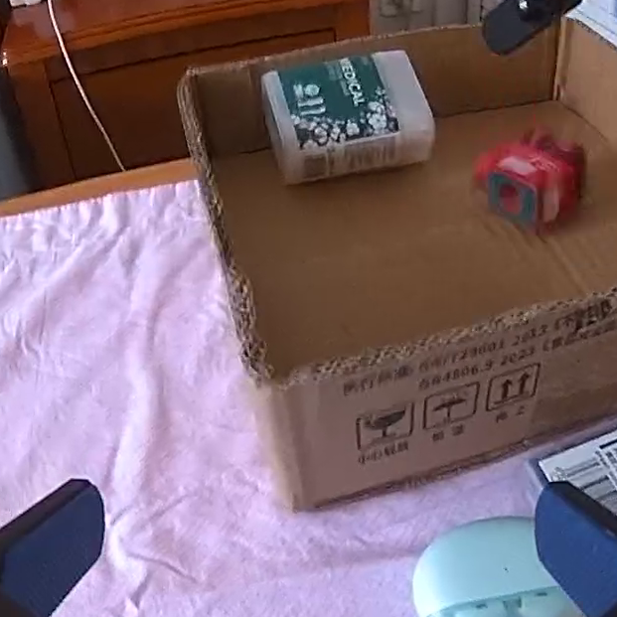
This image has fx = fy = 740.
Operator: Panning which way, left or right, would be a mistake if you want the pale blue case at pixel <489, 602> centred in the shot?
Robot: Left
Operator: After flipping this image so top swaps with bottom, is the pink cloth at pixel <91, 344> on the right or left?
Robot: Left
